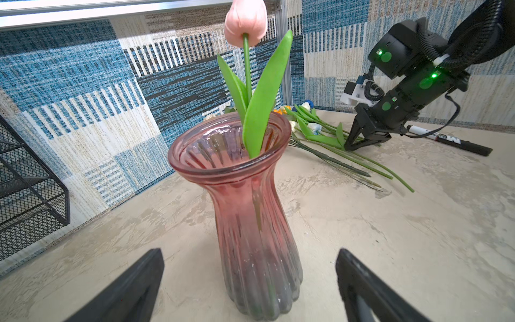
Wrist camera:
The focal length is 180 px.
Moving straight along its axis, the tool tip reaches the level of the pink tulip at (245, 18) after 111 mm.
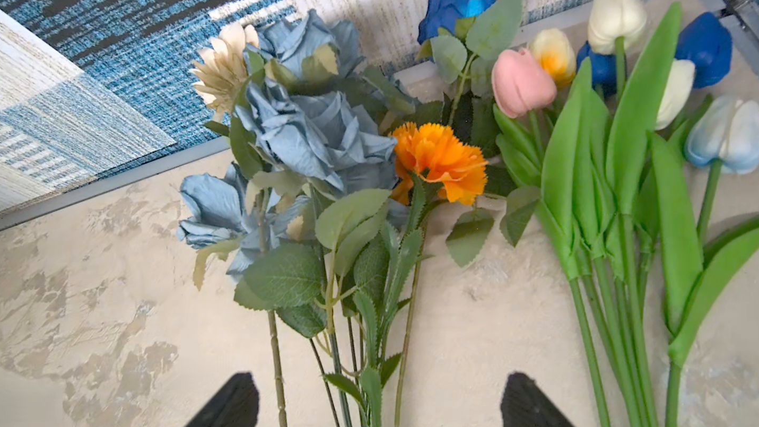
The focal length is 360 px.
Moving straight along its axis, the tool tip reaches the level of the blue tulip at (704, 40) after 185 mm.
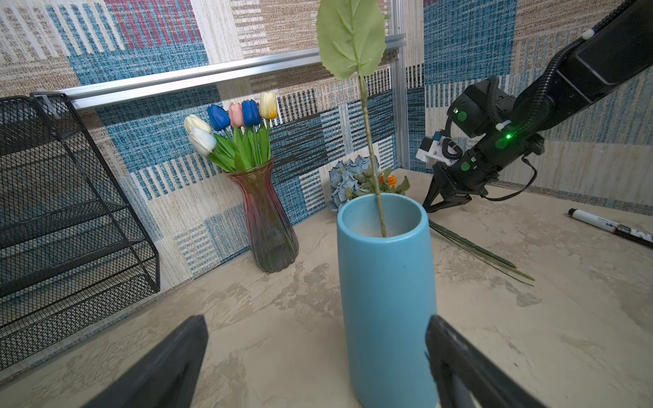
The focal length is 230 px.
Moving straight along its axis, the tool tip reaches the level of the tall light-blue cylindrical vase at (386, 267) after 62 mm.
